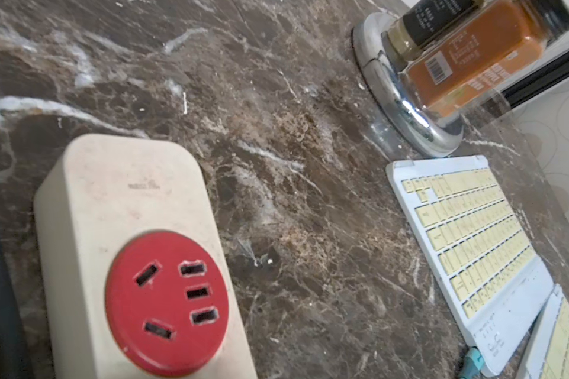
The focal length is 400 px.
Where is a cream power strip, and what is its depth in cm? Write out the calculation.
Position in the image: (121, 223)
Endpoints: (52, 353), (243, 327)
Apparent size = √((243 - 52)² + (353 - 327)²) = 193 px
Real size ≈ 5.1 cm
Depth = focal length · real size / apparent size = 400 · 5.1 / 193 = 10.6 cm
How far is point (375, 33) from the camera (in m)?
0.353
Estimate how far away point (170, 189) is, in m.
0.122
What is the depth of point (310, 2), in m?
0.341
